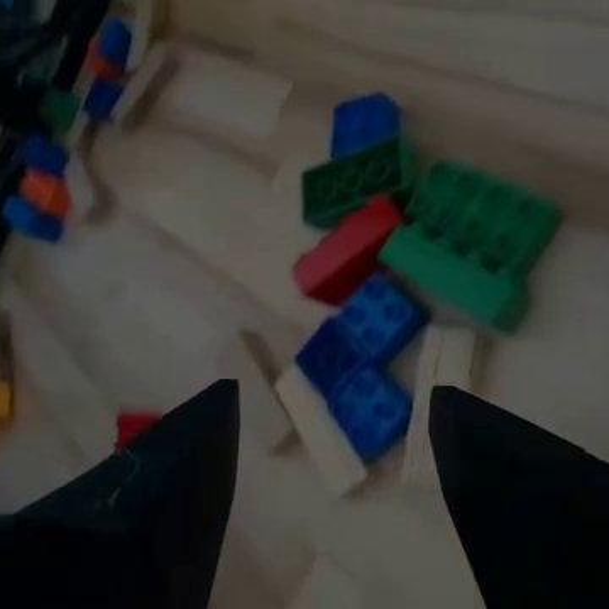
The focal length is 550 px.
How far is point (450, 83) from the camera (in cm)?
29.5
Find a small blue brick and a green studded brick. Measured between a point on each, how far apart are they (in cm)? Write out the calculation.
Small blue brick: pixel (364, 115), depth: about 30.0 cm
Green studded brick: pixel (376, 170), depth: about 28.9 cm
Difference in the image plane: about 3.3 cm
Depth difference = 30.0 - 28.9 = 1.1 cm
Total distance = sqrt(difference in the image plane^2 + depth difference^2) = sqrt(3.3^2 + 1.1^2) = 3.5 cm
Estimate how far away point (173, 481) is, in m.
0.066
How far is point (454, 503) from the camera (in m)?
0.095
